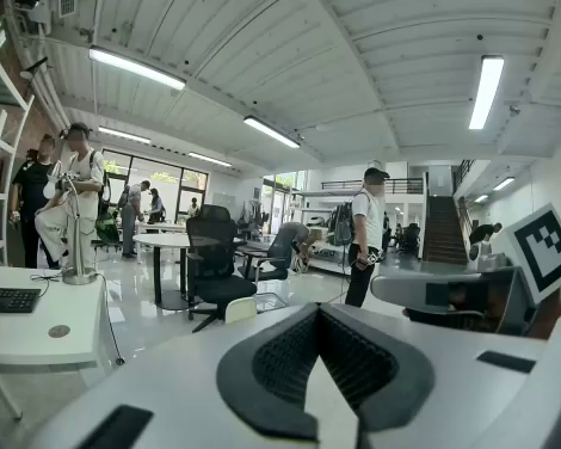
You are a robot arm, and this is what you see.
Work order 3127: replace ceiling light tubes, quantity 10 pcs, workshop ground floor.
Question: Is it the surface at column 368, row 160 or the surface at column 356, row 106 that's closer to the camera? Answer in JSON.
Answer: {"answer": "surface at column 356, row 106"}

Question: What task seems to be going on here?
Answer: It isn't clear, but people seem to be moving about and working in the room while the gripper is held over empty space, gripping nothing.

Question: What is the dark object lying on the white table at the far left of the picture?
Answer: It is a black keyboard.

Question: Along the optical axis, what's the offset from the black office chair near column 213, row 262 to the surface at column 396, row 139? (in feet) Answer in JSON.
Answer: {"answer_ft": 2.9}

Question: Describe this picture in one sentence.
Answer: A wide-angle view from a gripper shows a bright, white-ceilinged workspace with desks, dark chairs, a staircase and several people standing or bending over around the room.

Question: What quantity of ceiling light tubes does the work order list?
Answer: The work order lists 10 pcs.

